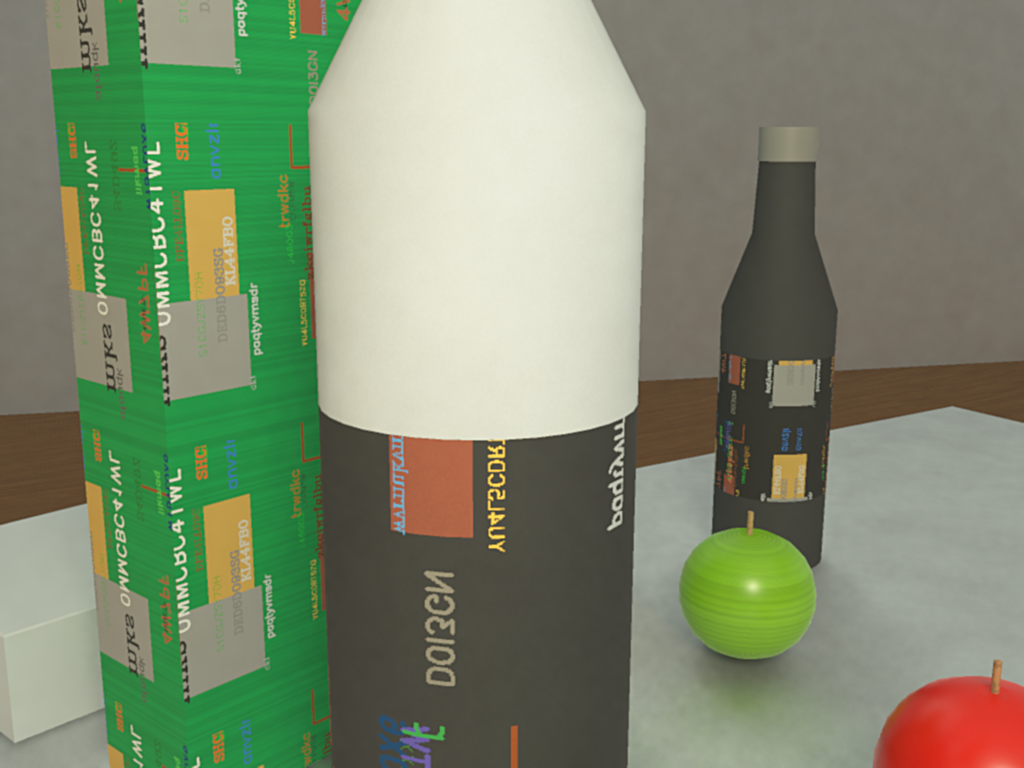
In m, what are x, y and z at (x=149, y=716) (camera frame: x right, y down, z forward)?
(-0.124, 0.114, 0.380)

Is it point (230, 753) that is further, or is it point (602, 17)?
point (602, 17)

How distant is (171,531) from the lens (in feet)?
1.149

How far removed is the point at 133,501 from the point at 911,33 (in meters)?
4.253

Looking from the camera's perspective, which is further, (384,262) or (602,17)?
(602,17)

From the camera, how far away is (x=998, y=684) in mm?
337

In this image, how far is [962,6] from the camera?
410.7 centimetres

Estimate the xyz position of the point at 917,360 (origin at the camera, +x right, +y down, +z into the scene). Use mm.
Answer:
(1596, -93, 4381)

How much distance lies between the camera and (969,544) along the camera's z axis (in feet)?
2.078

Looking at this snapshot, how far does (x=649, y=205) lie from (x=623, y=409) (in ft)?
12.368

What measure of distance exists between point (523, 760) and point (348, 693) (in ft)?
0.166

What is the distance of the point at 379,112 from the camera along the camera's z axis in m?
0.256

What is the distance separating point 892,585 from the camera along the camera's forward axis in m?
0.575

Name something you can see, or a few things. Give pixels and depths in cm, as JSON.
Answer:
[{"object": "bottle", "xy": [777, 358], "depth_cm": 56.6}]

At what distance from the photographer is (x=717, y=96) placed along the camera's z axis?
12.958 feet

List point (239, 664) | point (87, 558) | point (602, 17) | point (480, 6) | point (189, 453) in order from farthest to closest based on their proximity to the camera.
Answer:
point (602, 17), point (87, 558), point (239, 664), point (189, 453), point (480, 6)

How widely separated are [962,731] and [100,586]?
284 millimetres

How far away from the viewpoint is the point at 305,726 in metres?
0.404
